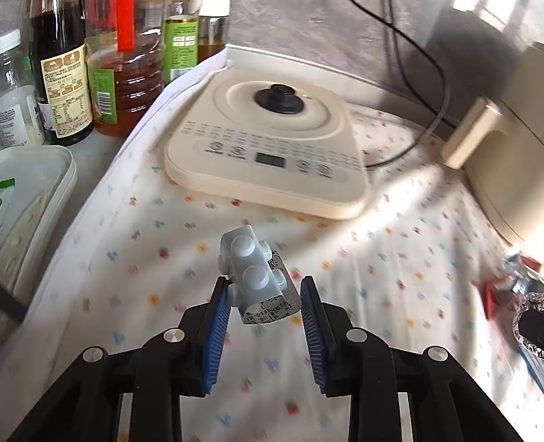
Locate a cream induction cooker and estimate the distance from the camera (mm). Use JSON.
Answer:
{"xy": [268, 144], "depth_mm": 232}

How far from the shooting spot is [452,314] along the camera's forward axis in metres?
0.19

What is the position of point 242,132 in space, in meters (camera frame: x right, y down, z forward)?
(-0.026, -0.078, 0.234)

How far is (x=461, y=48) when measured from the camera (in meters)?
0.29

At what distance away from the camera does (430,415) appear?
0.146ft

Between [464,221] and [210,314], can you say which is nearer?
[210,314]

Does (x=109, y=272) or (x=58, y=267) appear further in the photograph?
(x=109, y=272)

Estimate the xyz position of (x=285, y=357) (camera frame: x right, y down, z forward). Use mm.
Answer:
(8, 79, 146)

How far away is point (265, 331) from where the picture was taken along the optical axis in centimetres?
15.4

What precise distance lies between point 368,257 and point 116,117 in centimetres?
26.6

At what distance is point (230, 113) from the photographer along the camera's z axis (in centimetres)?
25.3

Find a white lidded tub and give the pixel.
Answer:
(19, 202)

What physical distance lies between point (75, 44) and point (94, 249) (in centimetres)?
19.0

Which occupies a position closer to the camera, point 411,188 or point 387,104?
point 411,188

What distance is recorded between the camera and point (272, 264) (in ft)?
0.42

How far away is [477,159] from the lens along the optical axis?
0.31m

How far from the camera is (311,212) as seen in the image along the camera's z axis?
8.06 inches

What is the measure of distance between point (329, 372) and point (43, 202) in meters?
0.22

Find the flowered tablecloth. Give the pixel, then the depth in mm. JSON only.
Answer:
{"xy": [157, 286], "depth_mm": 156}

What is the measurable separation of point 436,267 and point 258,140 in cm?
19.8

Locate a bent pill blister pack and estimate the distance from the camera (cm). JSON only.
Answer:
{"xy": [252, 278], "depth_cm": 10.8}
